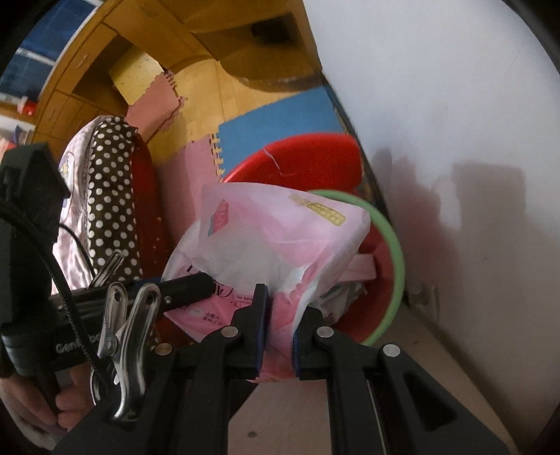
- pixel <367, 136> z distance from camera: 52.4 cm
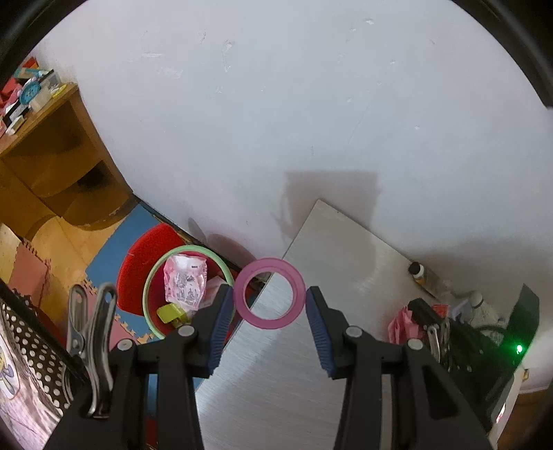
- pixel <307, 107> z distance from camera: 19.0 cm
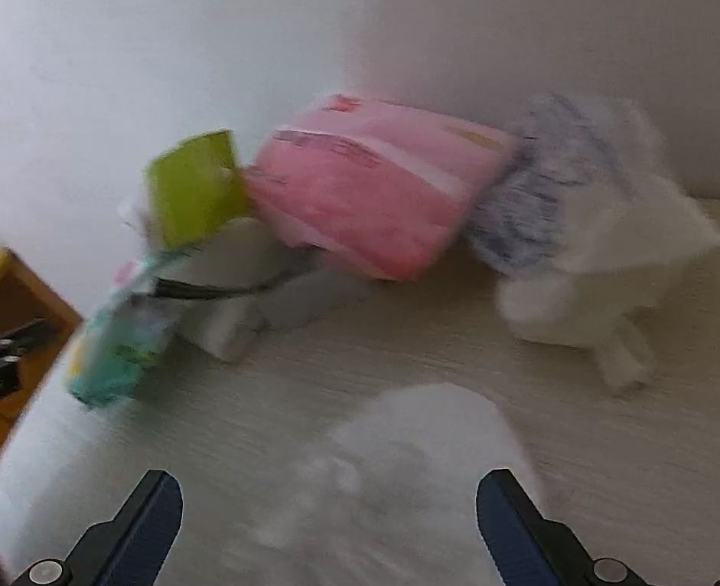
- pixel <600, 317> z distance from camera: 15.9 cm
